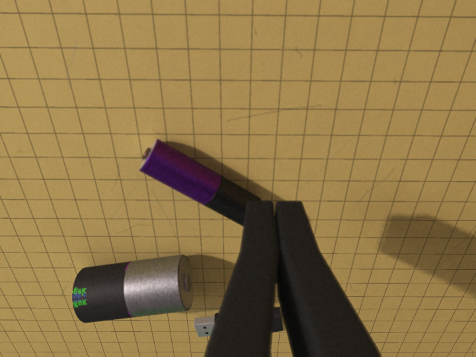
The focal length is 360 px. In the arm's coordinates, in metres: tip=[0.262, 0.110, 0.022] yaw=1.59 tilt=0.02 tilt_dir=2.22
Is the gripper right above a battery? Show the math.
Battery: at (196, 181)
Spot straight below the gripper: (266, 173)
Offset right in the image ≈ -0.028 m
Offset up in the image ≈ 0.006 m (measured parallel to the ground, though from here the point appears below the landing spot)
Image right, in the arm's axes = (cos(yaw), sin(yaw)) = (cos(1.59), sin(1.59)) = (-0.019, 1.000)
Image up, in the arm's axes = (-sin(yaw), cos(yaw)) = (-1.000, -0.019)
Move = offset right × image right + offset up × image up = -0.028 × (-0.019, 1.000) + 0.006 × (-1.000, -0.019) = (-0.005, -0.028) m
Goal = tip + move = (0.262, 0.110) + (-0.005, -0.028) = (0.257, 0.082) m
Length of the move = √((-0.005)² + (-0.028)²) = 0.028 m
Lined up (within 0.02 m)? 0.028 ≥ 0.02, so no
